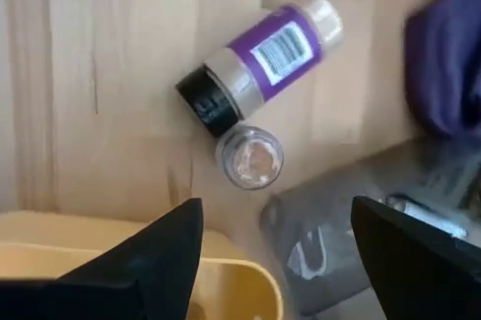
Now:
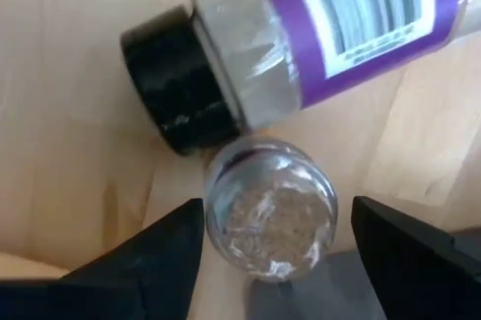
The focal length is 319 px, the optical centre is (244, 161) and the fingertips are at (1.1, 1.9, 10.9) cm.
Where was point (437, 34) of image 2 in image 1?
[315, 56]
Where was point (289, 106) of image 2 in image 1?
[259, 101]
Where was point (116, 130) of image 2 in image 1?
[169, 137]
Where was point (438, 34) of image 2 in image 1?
[316, 56]
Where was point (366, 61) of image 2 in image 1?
[288, 75]
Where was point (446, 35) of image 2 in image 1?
[320, 56]
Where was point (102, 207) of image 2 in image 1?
[166, 183]
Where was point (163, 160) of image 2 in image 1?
[196, 147]
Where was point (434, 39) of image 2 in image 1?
[315, 59]
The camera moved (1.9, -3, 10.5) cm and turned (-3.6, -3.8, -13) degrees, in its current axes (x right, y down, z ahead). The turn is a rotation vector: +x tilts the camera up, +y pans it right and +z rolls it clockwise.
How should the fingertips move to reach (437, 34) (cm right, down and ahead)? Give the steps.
Match in image 1: (315, 56)
Lens distortion: small
With the camera's turn undone = (315, 56) rotated by (3.6, 3.8, 13) degrees = (364, 53)
Shift in x = 364 - 437 = -73 px
Pixels from centre = 364 - 244 = 120 px
Depth = (focal length * move right - pixels from centre * move ahead) / shift = (319 * 1.9 - 120 * 10.5) / (-73) = (606.1 - 1260) / (-73) = -653.9 / (-73) = 9.0 cm
Right of the camera = (x - centre x) * depth / focal length = (437 - 244) * 9.0 / 319 = 5.4 cm
Down from the camera = (y - centre y) * depth / focal length = (34 - 161) * 9.0 / 319 = -3.6 cm
From the fingertips = (right, down, depth) - fingertips = (5.4, -3.6, 9.0) - (1.1, 1.9, 10.9) = (4.3, -5.5, -1.9) cm
Between the fingers? no
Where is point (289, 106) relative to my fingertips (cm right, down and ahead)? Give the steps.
Match in image 1: (259, 101)
Lens distortion: small
With the camera's turn undone = (259, 101) rotated by (3.6, 3.8, 13) degrees = (296, 87)
Shift in y = 87 - 106 = -19 px
Pixels from centre = 87 - 161 = -74 px
Depth = (focal length * move down - pixels from centre * move ahead) / shift = (319 * (-3) - (-74) * 10.5) / (-19) = (-957 - (-777)) / (-19) = -180 / (-19) = 9.5 cm
Right of the camera = (x - centre x) * depth / focal length = (289 - 244) * 9.5 / 319 = 1.3 cm
Down from the camera = (y - centre y) * depth / focal length = (106 - 161) * 9.5 / 319 = -1.6 cm
From the fingertips = (right, down, depth) - fingertips = (1.3, -1.6, 9.5) - (1.1, 1.9, 10.9) = (0.2, -3.5, -1.4) cm
Between the fingers? no
